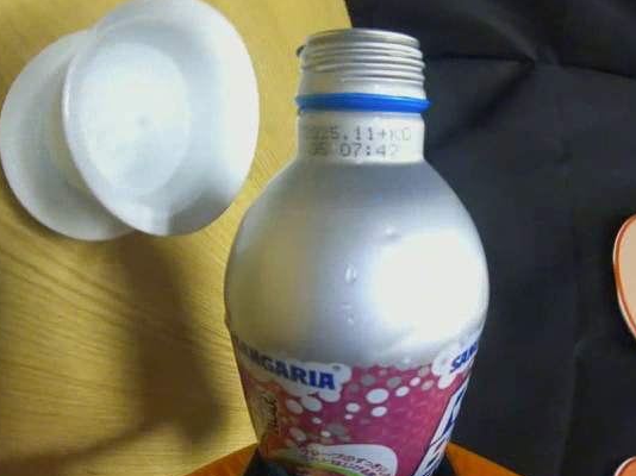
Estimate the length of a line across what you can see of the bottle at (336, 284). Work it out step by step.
Actual size ≈ 5.9 cm
Endpoints: (230, 254), (483, 326)
Size in the image = √((483 - 230)² + (326 - 254)²) = 263 px
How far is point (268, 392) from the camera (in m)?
0.09
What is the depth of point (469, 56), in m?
0.64
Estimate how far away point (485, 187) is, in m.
0.62
